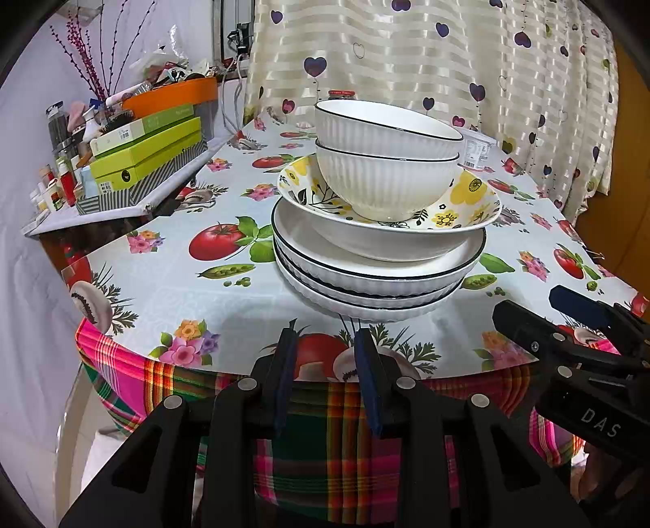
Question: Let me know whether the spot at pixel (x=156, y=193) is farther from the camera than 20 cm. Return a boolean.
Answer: true

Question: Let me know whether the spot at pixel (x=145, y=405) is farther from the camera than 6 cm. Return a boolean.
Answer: true

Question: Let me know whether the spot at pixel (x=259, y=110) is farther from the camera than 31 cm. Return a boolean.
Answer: true

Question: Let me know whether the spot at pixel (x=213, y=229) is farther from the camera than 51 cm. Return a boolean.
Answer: false

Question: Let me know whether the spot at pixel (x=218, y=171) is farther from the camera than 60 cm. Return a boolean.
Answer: false

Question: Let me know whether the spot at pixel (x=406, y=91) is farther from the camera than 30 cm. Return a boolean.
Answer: true

